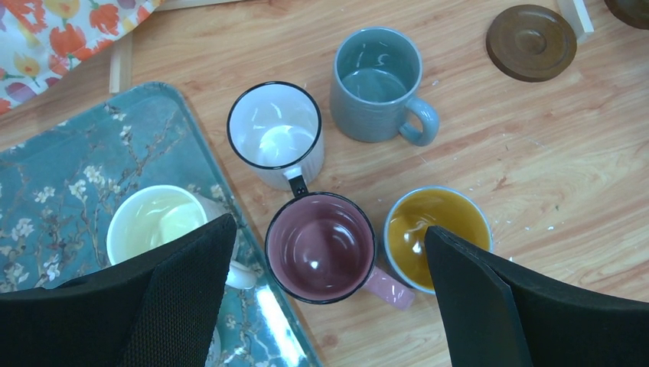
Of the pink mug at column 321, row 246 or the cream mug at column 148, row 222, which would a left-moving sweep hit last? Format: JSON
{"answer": "the cream mug"}
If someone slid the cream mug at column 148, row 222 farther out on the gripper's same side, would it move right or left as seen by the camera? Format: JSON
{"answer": "left"}
